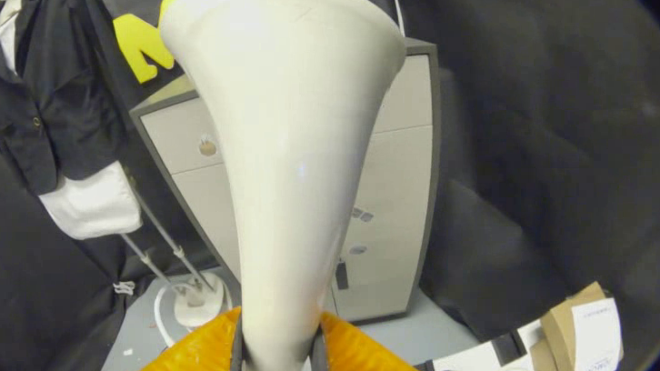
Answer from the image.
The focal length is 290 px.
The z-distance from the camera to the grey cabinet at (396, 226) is 0.58 meters.
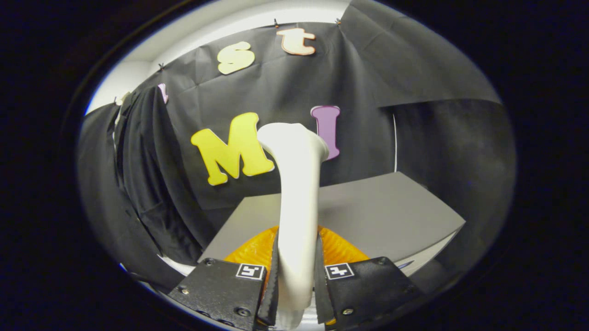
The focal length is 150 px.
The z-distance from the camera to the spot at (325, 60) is 0.52 meters.
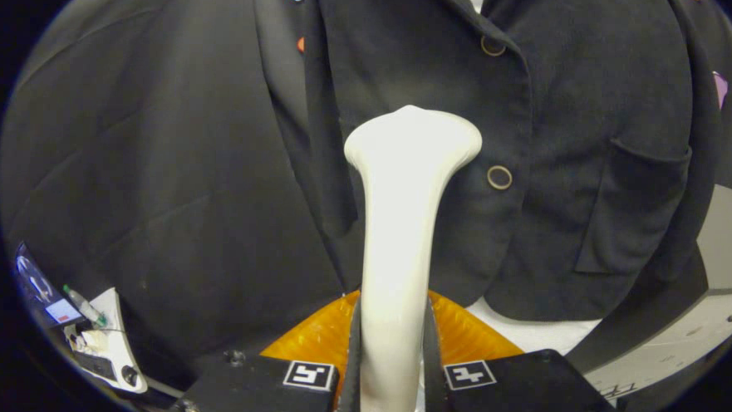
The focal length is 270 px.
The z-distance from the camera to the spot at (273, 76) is 0.74 meters.
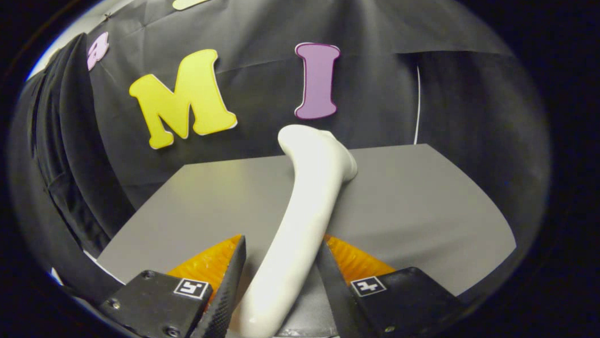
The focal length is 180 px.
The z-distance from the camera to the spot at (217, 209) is 0.19 meters.
